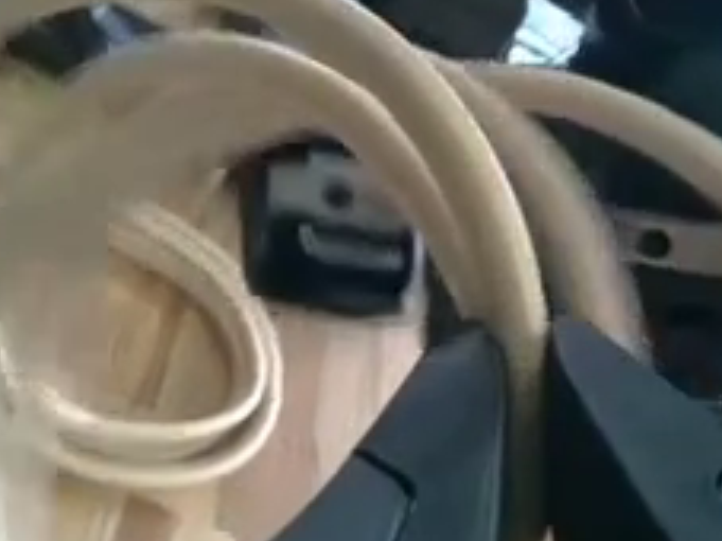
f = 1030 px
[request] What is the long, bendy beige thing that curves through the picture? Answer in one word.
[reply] Hose
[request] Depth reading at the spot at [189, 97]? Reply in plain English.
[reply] It's roughly 12.9 centimeters from the lens.
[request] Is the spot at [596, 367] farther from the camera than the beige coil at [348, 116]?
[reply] No
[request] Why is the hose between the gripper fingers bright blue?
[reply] It isn't blue; it's beige.
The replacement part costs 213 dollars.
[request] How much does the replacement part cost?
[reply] The replacement part costs 213 dollars.
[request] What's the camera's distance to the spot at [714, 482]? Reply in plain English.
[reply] The spot at [714, 482] sits about 6.9 centimeters away.
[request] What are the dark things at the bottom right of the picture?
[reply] The gripper's fingers
